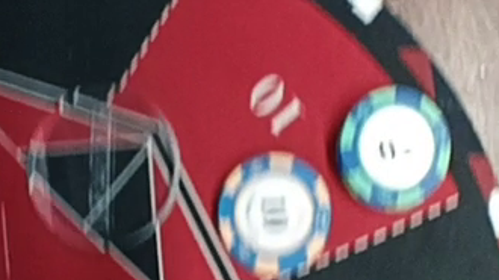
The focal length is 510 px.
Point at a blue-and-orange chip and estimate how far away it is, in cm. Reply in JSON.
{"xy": [276, 214], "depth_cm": 17.8}
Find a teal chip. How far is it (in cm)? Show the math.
Location: (395, 145)
Edge pixels: (393, 86), (393, 212)
Span in the image = 212 - 86 = 126 px
Physical span ≈ 4.4 cm
Depth = focal length · physical span / span in the image = 510 · 4.4 / 126 = 17.8 cm
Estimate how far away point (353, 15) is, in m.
0.18
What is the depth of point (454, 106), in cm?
17.8
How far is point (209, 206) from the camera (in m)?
0.19
